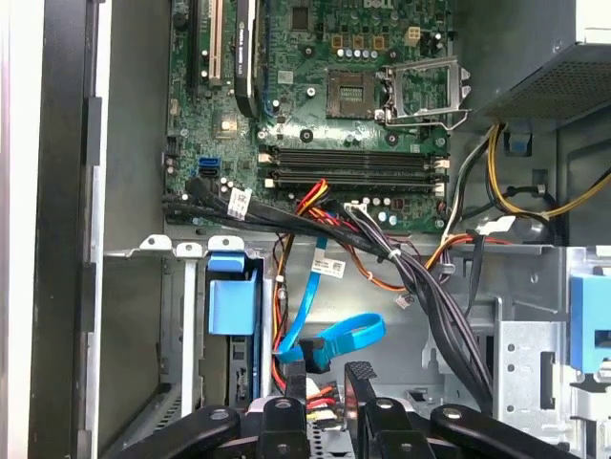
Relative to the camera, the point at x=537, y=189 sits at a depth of 34.1 cm.
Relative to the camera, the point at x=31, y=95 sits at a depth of 33.9 cm.
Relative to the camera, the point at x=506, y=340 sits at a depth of 18.5 cm.
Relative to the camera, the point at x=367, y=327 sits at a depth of 21.3 cm.
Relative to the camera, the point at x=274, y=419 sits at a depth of 10.5 cm.
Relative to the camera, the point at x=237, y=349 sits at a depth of 19.1 cm.
